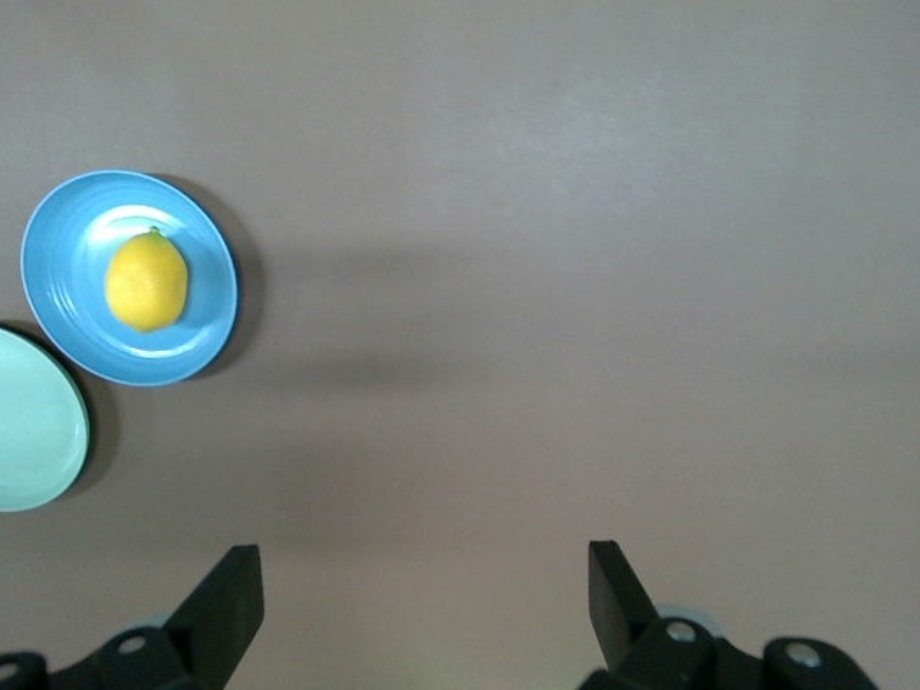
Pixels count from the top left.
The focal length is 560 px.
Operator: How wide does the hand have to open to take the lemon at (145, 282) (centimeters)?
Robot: 7.6 centimeters
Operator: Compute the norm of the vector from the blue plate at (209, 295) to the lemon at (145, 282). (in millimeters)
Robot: The distance is about 60 millimeters.
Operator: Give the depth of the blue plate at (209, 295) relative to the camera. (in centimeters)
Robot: I'd estimate 51.7 centimeters.
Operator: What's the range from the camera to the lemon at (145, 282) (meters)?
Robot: The camera is 0.464 meters from the lemon at (145, 282).
